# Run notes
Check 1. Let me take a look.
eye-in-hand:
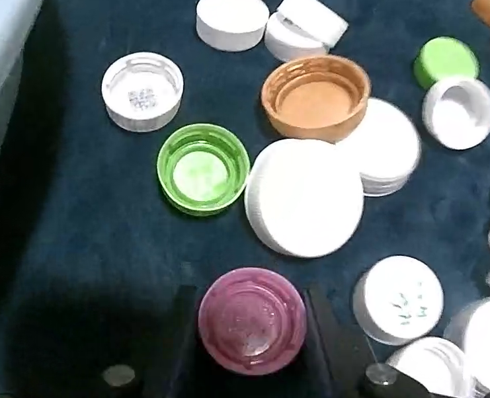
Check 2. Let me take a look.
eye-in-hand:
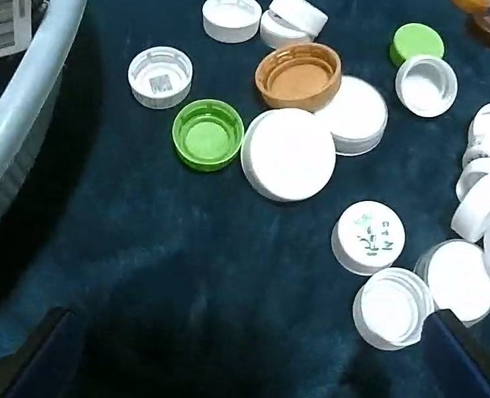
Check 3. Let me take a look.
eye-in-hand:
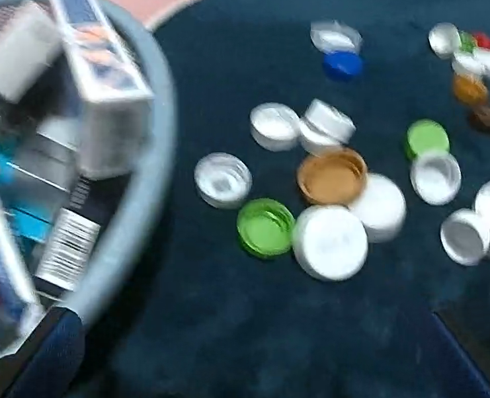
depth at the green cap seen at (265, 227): 8.5 in
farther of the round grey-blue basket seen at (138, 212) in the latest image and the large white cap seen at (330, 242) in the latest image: The large white cap
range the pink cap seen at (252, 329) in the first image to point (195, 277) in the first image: 1.0 in
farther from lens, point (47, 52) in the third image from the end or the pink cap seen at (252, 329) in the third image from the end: Point (47, 52) in the third image from the end
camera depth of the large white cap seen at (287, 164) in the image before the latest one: 6.3 in
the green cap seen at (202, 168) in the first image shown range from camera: 5.3 in
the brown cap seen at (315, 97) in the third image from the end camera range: 5.8 in
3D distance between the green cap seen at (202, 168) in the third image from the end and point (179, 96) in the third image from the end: 1.1 in
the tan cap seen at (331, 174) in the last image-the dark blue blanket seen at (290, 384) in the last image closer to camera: The dark blue blanket
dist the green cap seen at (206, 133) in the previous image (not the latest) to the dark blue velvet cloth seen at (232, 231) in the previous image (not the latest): 1.7 in
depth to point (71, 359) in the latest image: 3.8 in
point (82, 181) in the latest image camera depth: 6.3 in
